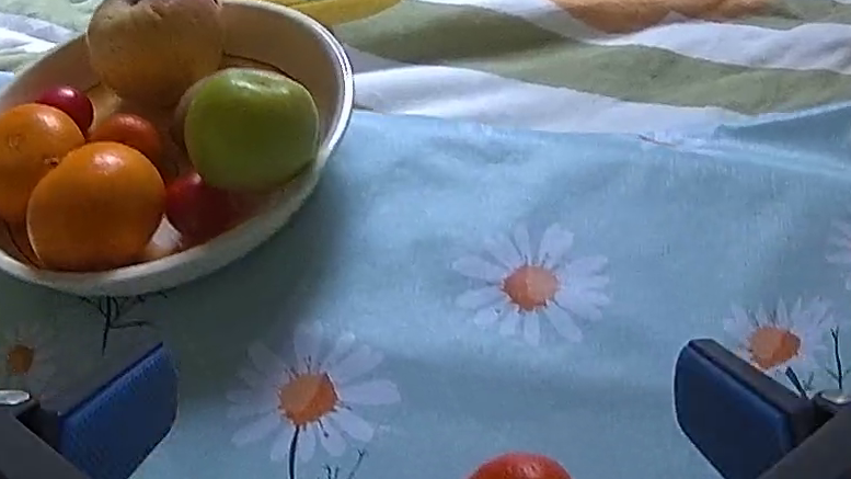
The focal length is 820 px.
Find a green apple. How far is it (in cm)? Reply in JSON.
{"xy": [246, 122], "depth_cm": 30.6}
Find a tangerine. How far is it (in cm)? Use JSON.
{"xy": [94, 211], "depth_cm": 29.9}
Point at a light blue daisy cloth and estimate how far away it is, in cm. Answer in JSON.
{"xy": [472, 295], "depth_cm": 31.7}
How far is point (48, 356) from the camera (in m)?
0.308
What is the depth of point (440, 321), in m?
0.309
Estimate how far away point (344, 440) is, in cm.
27.4
